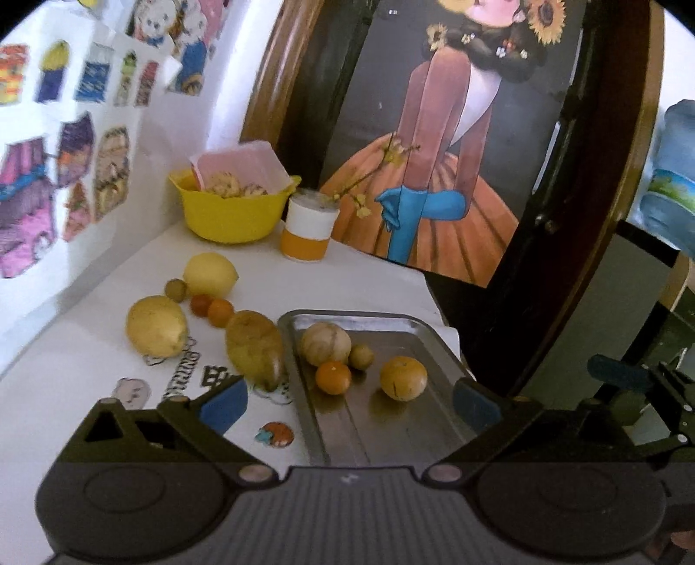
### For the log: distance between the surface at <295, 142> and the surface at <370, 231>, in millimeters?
Somewhere around 312 millimeters.

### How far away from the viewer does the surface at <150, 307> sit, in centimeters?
23.5 centimeters, roughly.

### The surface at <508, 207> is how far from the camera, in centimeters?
Around 82.3 centimeters.

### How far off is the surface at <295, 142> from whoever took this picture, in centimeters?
The camera is 72.8 centimeters from the surface at <295, 142>.

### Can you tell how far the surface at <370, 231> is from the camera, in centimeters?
Approximately 85.7 centimeters.

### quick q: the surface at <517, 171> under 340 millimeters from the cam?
nope

